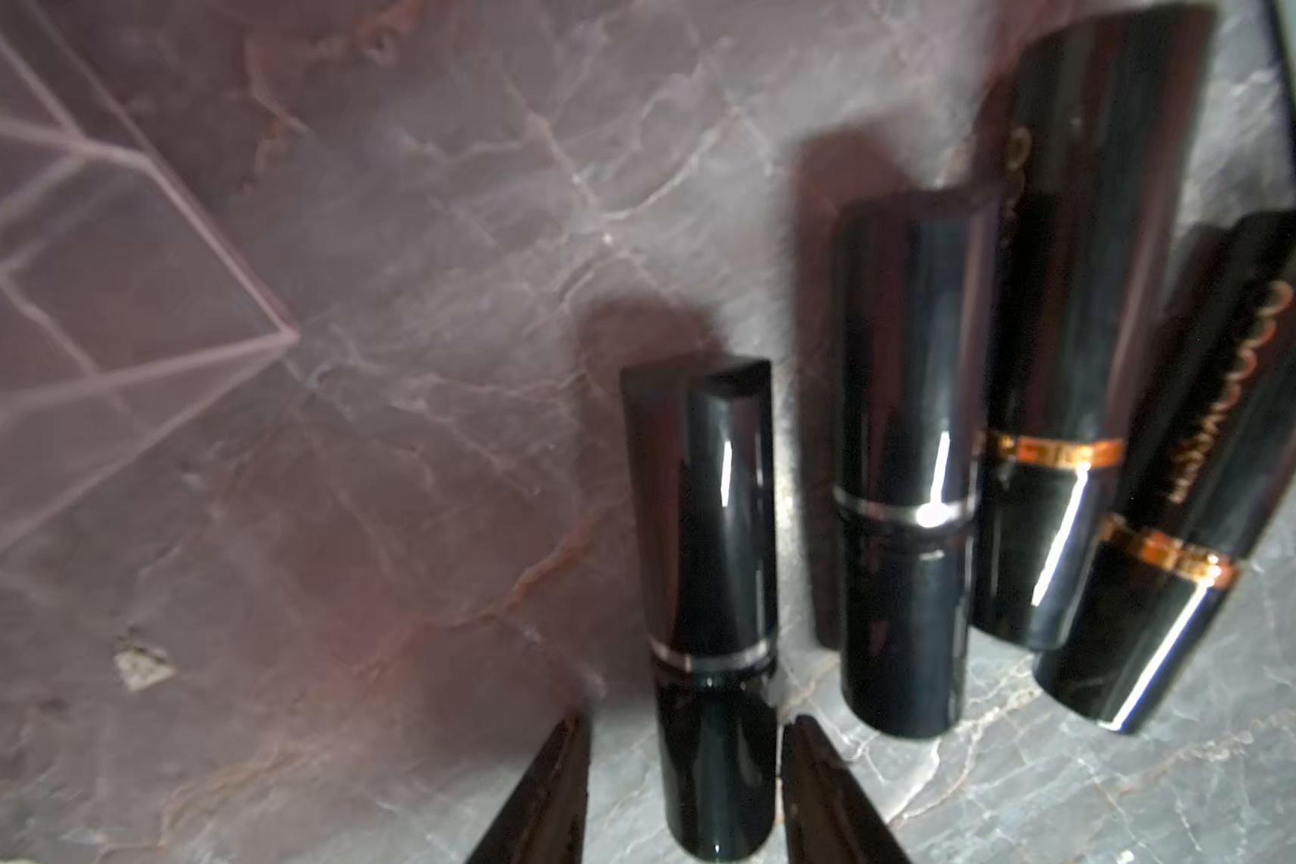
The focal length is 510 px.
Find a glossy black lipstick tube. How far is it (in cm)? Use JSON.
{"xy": [724, 735], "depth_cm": 7.5}
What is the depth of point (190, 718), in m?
0.084
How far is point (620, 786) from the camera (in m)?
0.101
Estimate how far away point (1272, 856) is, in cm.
14.1
